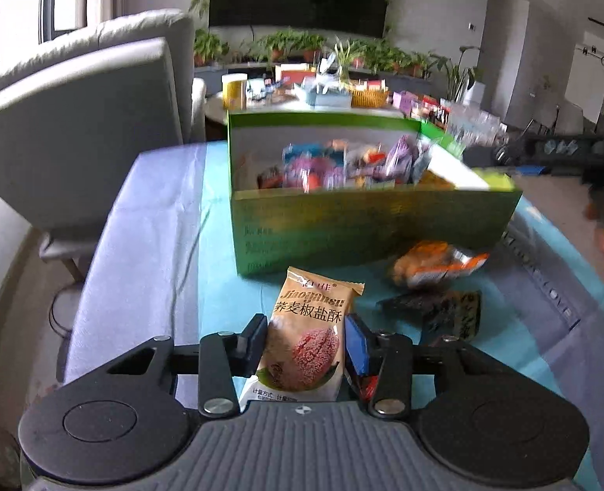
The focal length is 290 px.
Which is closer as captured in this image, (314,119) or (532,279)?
(532,279)

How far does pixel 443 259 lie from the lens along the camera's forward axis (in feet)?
0.61

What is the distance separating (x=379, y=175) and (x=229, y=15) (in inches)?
97.90

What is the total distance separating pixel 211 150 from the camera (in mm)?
390

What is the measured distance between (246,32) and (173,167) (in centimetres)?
238.3

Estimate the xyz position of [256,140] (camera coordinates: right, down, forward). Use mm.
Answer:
(-57, -132, 350)

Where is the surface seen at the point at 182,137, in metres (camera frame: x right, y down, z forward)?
(-0.291, -0.263, 0.637)

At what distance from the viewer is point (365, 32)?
7.120 feet

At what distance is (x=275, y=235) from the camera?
19.8 centimetres

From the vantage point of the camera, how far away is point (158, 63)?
0.36 m

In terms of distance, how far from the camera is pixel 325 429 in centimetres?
5.3

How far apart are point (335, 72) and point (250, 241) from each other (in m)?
1.31

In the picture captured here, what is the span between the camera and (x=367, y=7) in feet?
6.50

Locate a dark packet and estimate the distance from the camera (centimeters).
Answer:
(440, 307), 16.4 centimeters

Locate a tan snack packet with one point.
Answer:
(311, 323)

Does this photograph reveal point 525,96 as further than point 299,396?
Yes

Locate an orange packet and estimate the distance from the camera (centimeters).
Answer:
(436, 260), 18.4 centimeters

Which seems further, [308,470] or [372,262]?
[372,262]

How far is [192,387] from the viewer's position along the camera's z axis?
0.15m

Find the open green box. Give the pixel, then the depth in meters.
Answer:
(374, 225), 0.212 meters

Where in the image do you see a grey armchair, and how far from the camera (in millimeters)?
[81,120], 393 millimeters

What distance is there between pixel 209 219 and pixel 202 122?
0.65 m
